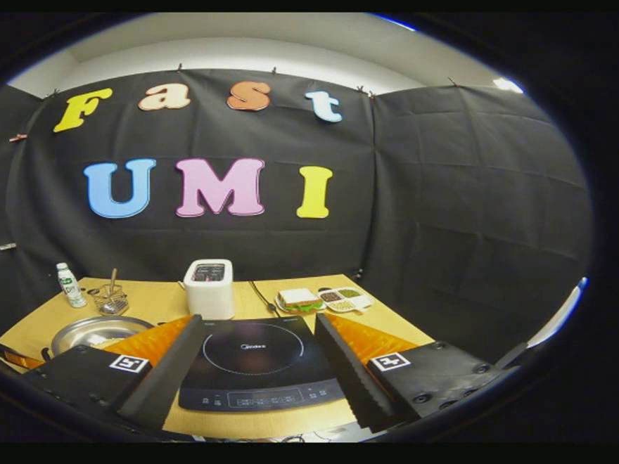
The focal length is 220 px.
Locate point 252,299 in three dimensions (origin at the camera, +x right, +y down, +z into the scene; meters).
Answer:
(-0.184, 0.261, 0.670)

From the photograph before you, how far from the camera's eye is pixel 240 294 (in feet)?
2.301

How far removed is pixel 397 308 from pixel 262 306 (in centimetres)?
79.3

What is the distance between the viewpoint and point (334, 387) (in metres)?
0.271

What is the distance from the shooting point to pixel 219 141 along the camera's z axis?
0.784 m

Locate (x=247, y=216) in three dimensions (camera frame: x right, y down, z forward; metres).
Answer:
(-0.264, -0.076, 0.897)

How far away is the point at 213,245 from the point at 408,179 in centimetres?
103.6

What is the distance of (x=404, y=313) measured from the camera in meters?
0.984

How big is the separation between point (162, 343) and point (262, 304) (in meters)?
0.600

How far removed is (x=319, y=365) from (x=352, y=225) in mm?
900

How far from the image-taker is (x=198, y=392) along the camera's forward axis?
0.668 feet

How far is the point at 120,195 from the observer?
24.46 inches

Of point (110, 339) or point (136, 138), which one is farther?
point (136, 138)

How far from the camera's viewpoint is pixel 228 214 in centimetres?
85.9

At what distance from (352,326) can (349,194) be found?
1.041 m

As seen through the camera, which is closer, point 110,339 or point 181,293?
point 110,339

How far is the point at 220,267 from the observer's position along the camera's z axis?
1.972 ft

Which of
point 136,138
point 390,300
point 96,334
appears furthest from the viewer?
point 390,300

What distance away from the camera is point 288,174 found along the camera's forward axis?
0.939 metres

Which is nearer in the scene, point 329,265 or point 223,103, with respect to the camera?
point 223,103

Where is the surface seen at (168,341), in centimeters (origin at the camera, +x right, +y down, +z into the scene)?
(-7.5, 7.0, 8.4)

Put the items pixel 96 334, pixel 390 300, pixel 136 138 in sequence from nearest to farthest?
pixel 96 334 < pixel 136 138 < pixel 390 300

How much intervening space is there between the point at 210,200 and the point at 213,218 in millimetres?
87
